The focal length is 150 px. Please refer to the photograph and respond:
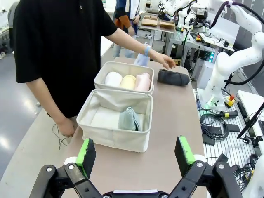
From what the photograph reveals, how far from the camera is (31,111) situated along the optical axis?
1.799 meters

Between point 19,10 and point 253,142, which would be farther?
point 253,142

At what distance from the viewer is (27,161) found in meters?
1.267

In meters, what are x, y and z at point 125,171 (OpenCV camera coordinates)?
(-0.022, 0.270, 0.529)

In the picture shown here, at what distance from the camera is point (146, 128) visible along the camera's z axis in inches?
22.52

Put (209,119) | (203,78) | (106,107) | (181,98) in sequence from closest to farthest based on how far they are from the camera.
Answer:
(106,107) → (181,98) → (209,119) → (203,78)

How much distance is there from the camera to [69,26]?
0.521 m

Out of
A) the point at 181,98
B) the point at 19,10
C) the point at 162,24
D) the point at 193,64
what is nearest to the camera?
the point at 19,10

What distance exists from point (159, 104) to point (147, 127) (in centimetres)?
27.8

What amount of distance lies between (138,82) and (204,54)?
6.465 feet

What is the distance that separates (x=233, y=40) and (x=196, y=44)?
2.809 feet

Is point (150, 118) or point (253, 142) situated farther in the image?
point (253, 142)

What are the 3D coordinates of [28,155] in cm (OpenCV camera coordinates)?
(-115.8, 61.8, 132.4)

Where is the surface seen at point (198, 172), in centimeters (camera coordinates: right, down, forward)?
(4.6, 5.0, 8.7)

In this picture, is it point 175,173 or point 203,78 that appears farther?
point 203,78

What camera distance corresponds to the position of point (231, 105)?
1016 mm

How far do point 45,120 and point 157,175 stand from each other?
1.709 m

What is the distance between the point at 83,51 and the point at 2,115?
6.866 ft

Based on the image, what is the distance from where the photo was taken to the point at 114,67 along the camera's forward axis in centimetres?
85.9

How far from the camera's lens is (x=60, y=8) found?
461mm

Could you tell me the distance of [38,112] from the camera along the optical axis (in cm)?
179.0

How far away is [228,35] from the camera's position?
2.087m

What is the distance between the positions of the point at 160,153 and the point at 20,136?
1764mm
